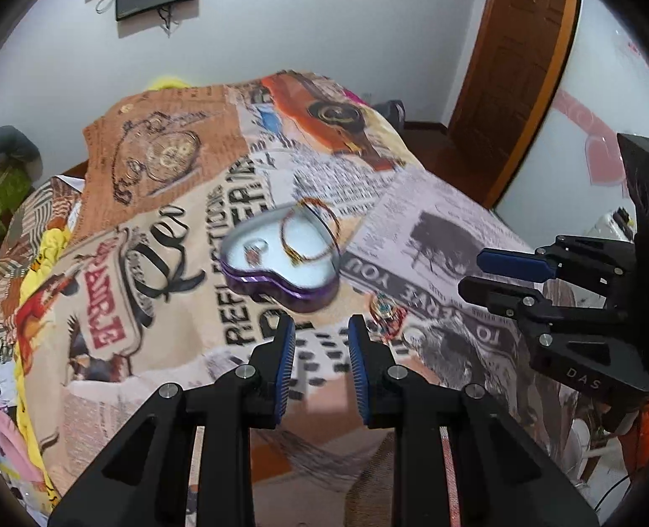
- Is the purple heart-shaped tin box at column 281, row 281 out past 3.8 inches from the camera? Write 1 for yes and 0 for no.
= 1
- Which is farther out, the small multicoloured ornament at column 385, row 310 or the printed newspaper-collage bedspread at column 153, row 248?
= printed newspaper-collage bedspread
- Estimate the distance from the camera to the spot at pixel column 188, row 362. Give it in inches. Digits only.
= 6.4
- How far is the spot at pixel column 399, row 398 from me, looking through this camera? Give it in inches. Digits only.
= 2.7
- How far does the camera sit from the spot at pixel column 482, row 302? Give it in inches. Digits only.
= 5.2
